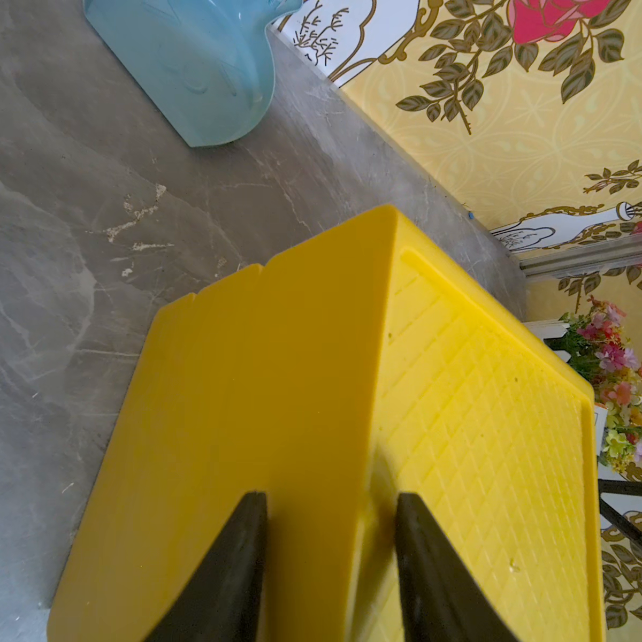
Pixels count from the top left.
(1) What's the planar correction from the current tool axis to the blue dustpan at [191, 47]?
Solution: Go 11.3 cm left and 13.8 cm up.
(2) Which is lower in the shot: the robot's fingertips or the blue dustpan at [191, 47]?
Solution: In the shot, the robot's fingertips appear lower than the blue dustpan at [191, 47].
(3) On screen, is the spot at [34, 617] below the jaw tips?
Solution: Yes.
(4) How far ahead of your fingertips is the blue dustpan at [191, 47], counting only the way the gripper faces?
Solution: Looks like 30.5 cm.
